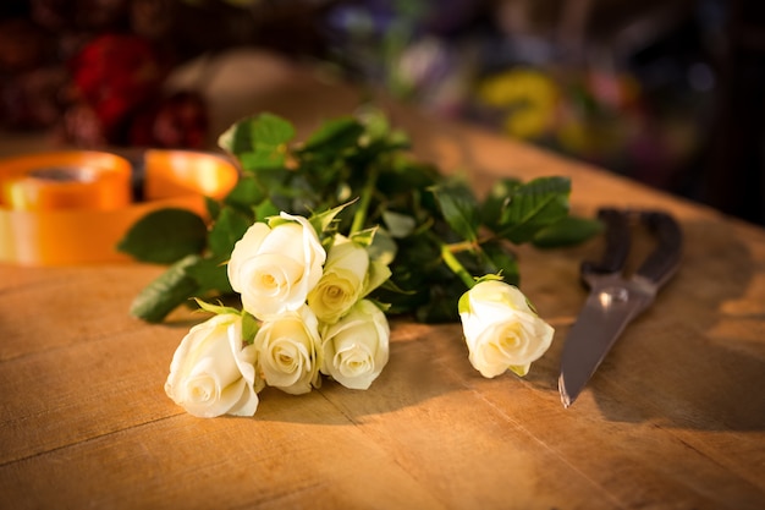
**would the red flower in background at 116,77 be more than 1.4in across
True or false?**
True.

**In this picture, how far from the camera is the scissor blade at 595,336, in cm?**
72.3cm.

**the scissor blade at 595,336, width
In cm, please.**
2.3cm.

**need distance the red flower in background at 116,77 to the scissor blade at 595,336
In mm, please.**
494mm.

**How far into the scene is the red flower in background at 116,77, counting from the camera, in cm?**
105.5cm.

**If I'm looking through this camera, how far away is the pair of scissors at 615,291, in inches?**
30.3in.

